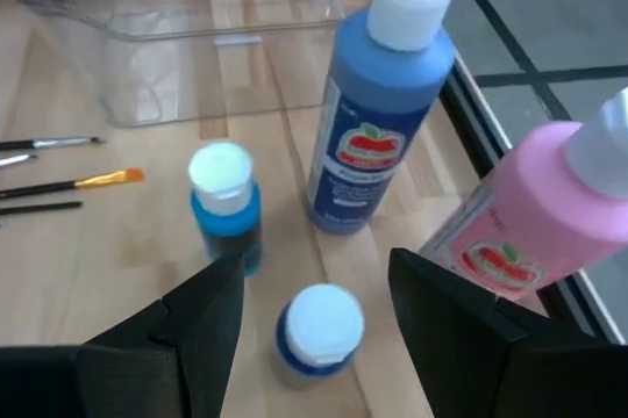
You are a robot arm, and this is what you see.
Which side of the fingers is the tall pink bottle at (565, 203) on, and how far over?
77 millimeters to the right

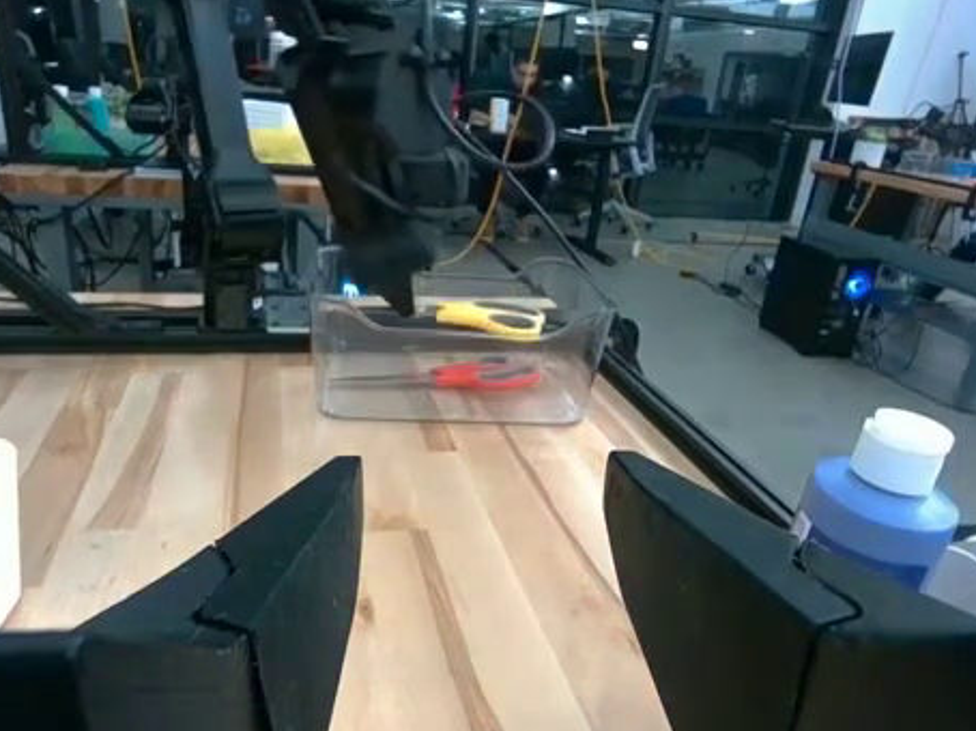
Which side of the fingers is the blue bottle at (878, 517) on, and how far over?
149 millimeters to the right

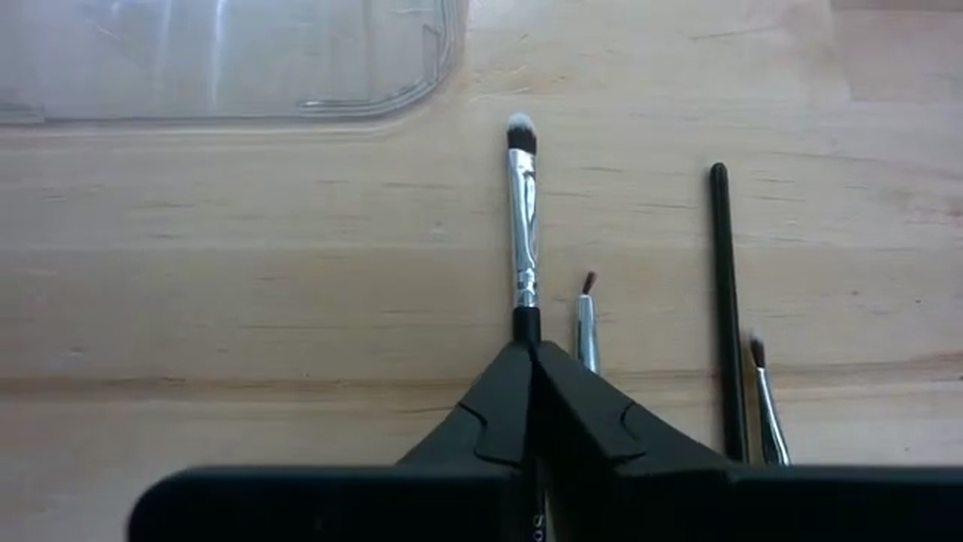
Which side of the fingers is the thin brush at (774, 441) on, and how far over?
55 millimeters to the right

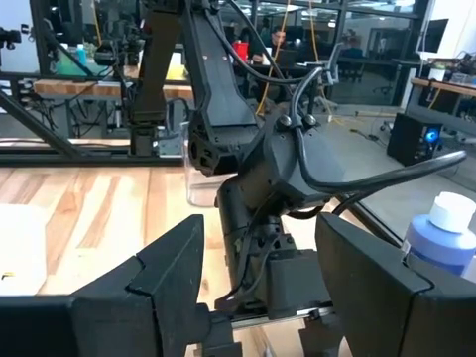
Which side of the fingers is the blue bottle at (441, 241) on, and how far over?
149 millimeters to the right

